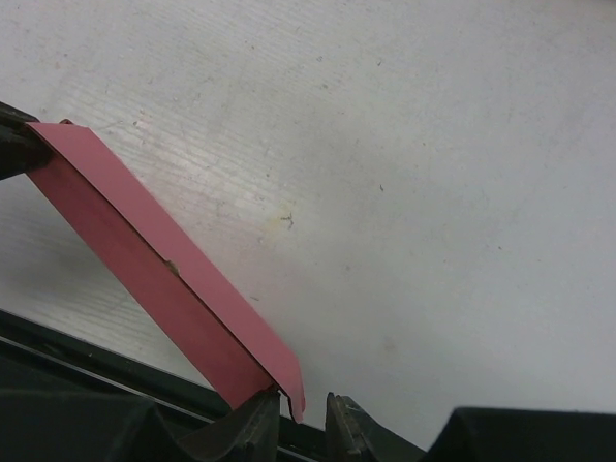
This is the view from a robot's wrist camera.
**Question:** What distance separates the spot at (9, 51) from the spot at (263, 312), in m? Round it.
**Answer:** 0.20

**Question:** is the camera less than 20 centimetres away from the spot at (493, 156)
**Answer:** Nope.

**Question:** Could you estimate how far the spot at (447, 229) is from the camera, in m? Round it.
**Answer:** 0.25

